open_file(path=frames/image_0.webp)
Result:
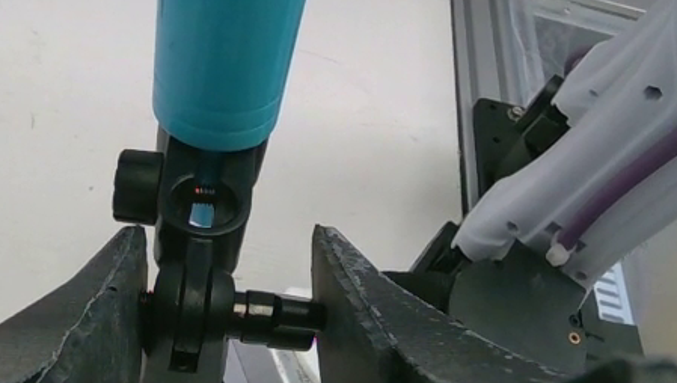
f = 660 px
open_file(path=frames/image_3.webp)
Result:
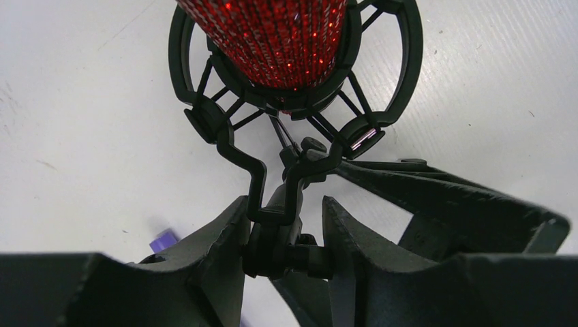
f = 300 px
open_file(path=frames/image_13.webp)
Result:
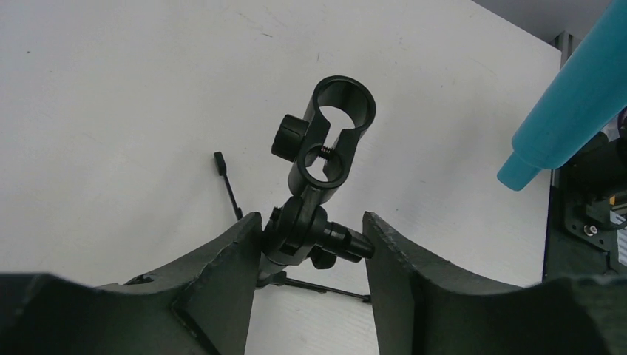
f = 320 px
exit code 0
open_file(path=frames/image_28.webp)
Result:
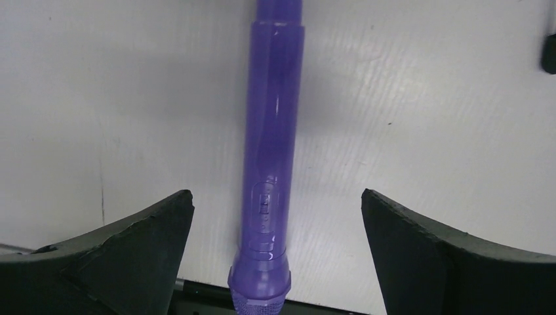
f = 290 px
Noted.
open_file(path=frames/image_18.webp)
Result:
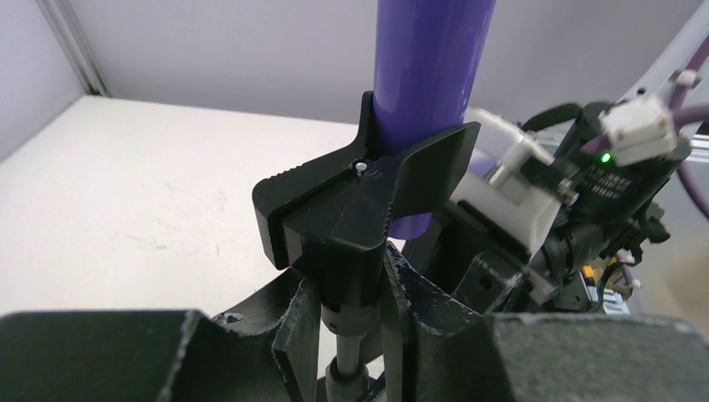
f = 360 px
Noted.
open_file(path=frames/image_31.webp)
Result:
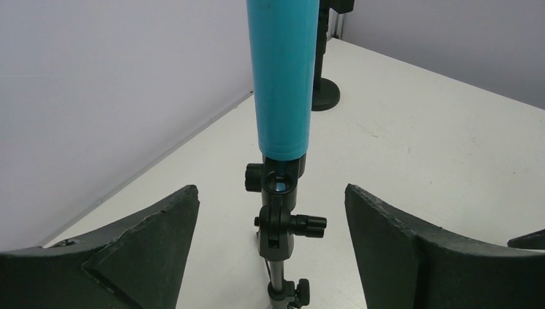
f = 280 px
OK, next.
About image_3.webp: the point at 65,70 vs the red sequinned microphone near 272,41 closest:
red sequinned microphone near 272,41
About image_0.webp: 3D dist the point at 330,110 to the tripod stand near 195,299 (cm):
45.3
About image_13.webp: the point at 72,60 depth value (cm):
31.4
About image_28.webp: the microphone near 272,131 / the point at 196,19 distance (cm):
9.0
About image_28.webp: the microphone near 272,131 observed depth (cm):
17.6
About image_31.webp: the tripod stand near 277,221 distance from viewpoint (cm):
17.2
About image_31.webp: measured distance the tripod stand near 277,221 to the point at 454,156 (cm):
48.1
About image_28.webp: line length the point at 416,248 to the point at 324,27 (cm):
14.7
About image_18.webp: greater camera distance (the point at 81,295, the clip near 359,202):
point at 81,295
